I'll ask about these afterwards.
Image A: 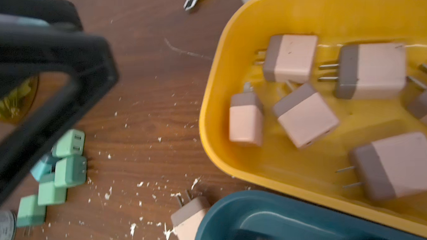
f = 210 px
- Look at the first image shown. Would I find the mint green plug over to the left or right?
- Left
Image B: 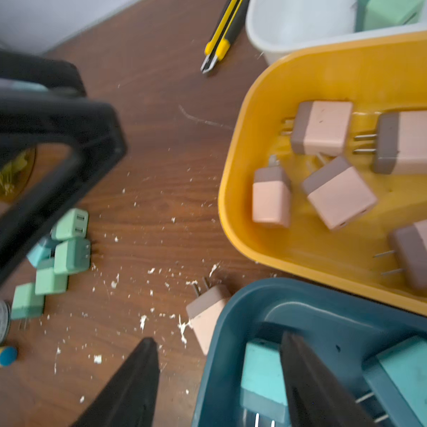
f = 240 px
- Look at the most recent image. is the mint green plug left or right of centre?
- Left
